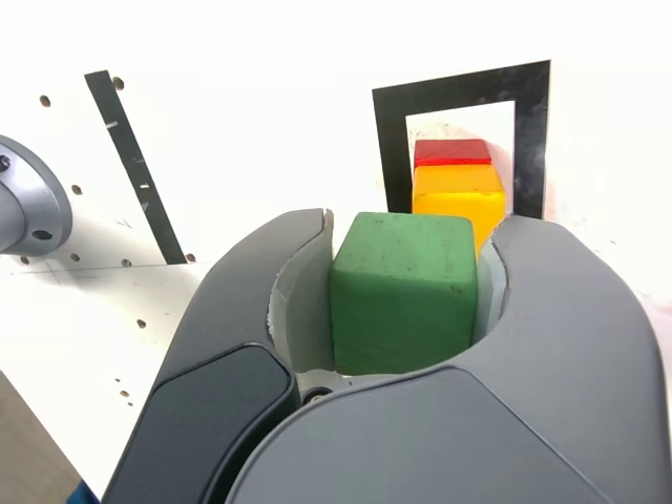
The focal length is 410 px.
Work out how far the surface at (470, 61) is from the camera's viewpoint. Roughly 8.9 inches
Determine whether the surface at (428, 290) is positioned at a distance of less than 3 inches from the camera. No
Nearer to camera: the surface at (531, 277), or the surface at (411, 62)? The surface at (531, 277)
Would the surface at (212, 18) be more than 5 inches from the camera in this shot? Yes
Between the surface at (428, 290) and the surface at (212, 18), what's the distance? Roughly 8.8 inches
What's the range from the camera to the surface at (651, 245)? Roughly 10.0 inches
